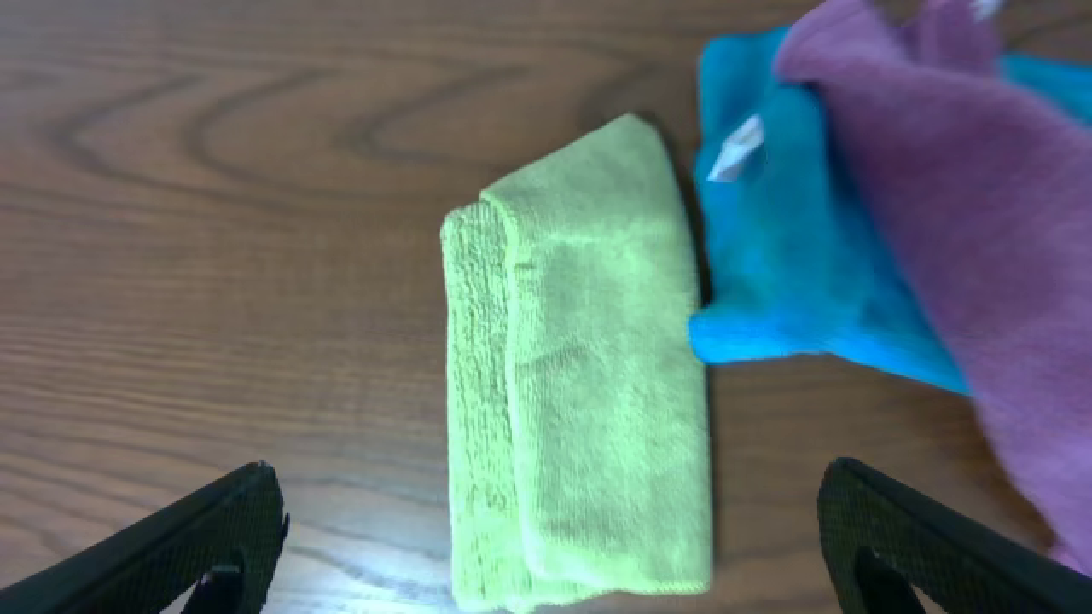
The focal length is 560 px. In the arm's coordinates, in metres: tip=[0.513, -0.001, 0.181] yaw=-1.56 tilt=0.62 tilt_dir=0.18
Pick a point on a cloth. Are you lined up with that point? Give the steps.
Cloth: at (577, 411)
Going straight down, the gripper lands at: (585, 447)
Error right in the picture ~ -0.003 m
Error up in the picture ~ 0.015 m
Picture right, in the arm's axes = (cos(yaw), sin(yaw)) = (cos(-1.56), sin(-1.56)) = (0.011, -1.000)
Picture up, in the arm's axes = (-sin(yaw), cos(yaw)) = (1.000, 0.011)
Move = error right * picture right + error up * picture up = -0.003 * (0.011, -1.000) + 0.015 * (1.000, 0.011) = (0.015, 0.003) m
Goal = tip + move = (0.513, -0.001) + (0.015, 0.003) = (0.528, 0.002) m
Length of the move = sqrt(0.015**2 + 0.003**2) = 0.015 m
Lined up (within 0.02 m)? 0.015 < 0.02, so yes
